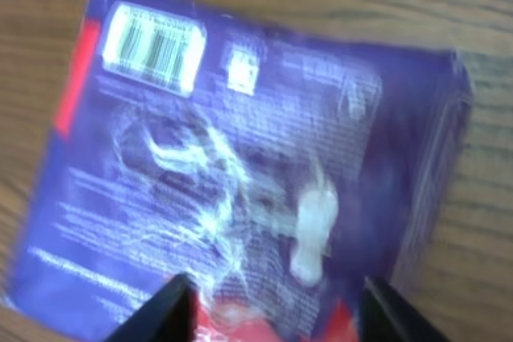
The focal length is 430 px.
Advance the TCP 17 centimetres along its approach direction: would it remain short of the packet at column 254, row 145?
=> no
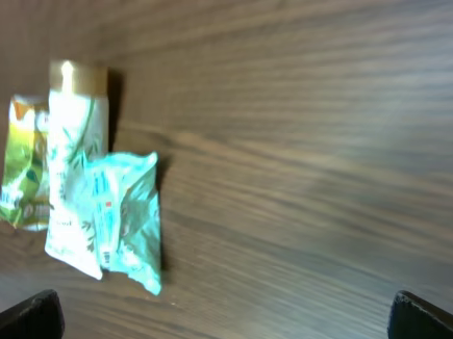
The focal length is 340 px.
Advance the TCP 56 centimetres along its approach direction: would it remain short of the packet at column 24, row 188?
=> no
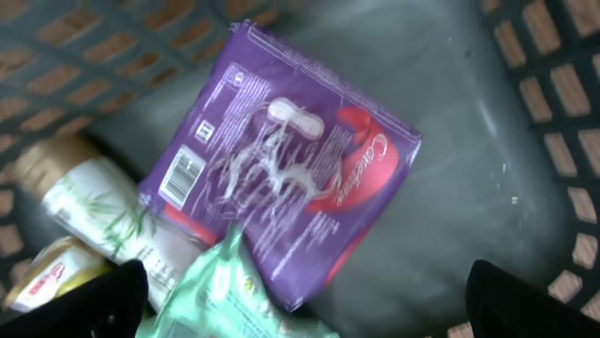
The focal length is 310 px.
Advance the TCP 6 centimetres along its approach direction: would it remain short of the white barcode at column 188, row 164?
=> yes
